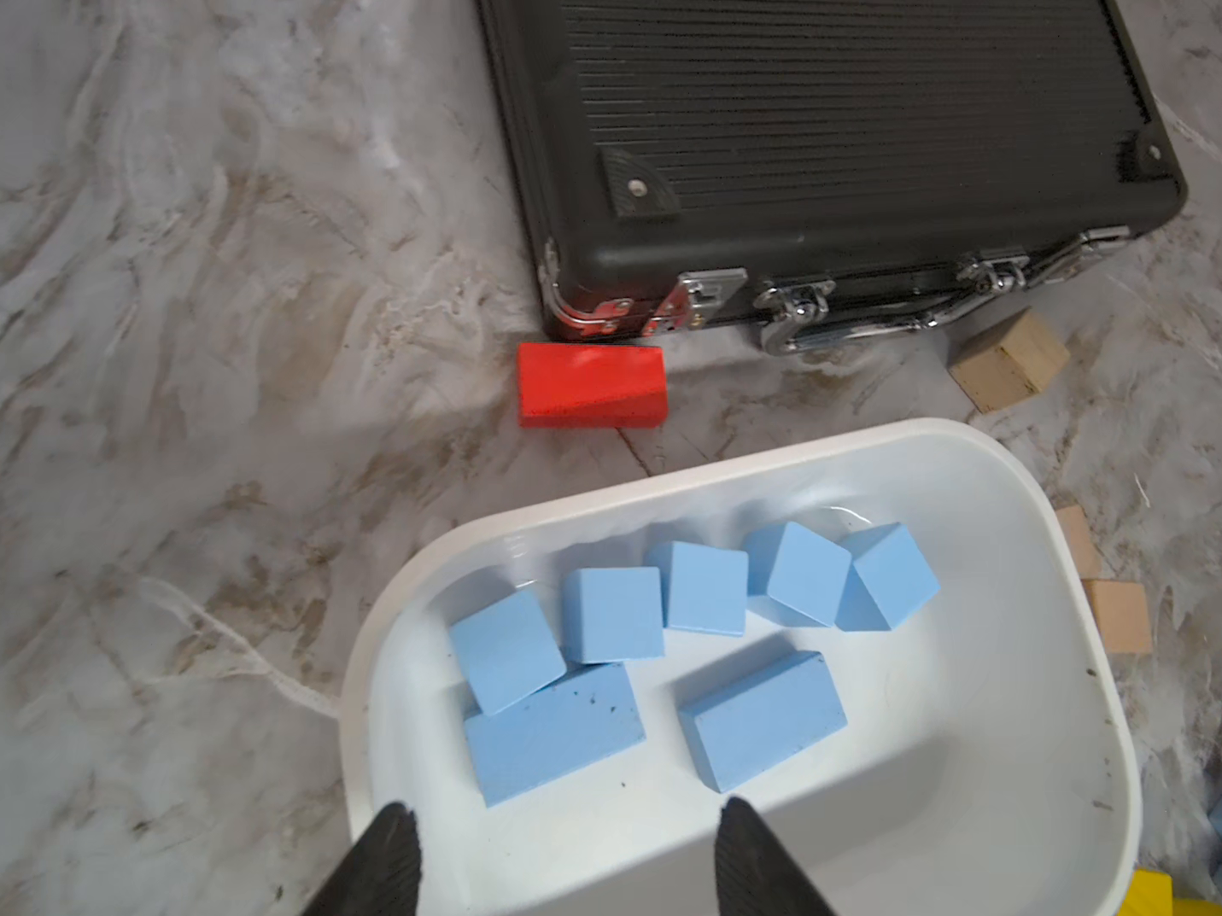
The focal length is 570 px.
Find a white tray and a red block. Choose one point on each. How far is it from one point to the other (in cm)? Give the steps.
White tray: at (957, 819), depth ≈ 23.2 cm
Red block: at (587, 385), depth ≈ 22.7 cm
Offset in the image plane ≈ 22.1 cm
Depth offset = 23.2 - 22.7 = 0.5 cm
Total distance = √(offset in the image plane² + depth offset²) = √(22.1² + 0.5²) = 22.1 cm
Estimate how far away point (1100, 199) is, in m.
0.25
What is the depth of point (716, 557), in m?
0.21
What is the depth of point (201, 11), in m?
0.23
